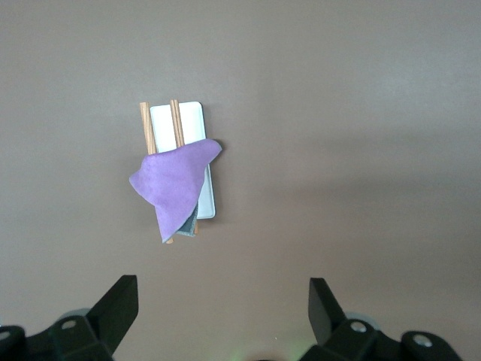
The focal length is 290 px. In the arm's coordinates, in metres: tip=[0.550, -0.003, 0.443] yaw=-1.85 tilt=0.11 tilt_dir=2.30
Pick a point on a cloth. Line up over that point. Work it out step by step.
Cloth: at (169, 177)
Going straight down, the gripper lands at: (250, 174)
Gap right in the picture ≈ -0.131 m
Gap up in the picture ≈ 0.017 m
Picture right, in the arm's axes = (cos(yaw), sin(yaw)) = (cos(-1.85), sin(-1.85)) = (-0.276, -0.961)
Picture up, in the arm's axes = (-sin(yaw), cos(yaw)) = (0.961, -0.276)
Move = gap right × picture right + gap up × picture up = -0.131 × (-0.276, -0.961) + 0.017 × (0.961, -0.276) = (0.052, 0.121) m
New position = tip + move = (0.550, -0.003) + (0.052, 0.121) = (0.602, 0.118) m
Length of the move = √(0.052² + 0.121²) = 0.132 m
Lined up already (within 0.02 m)? 0.132 ≥ 0.02, so no
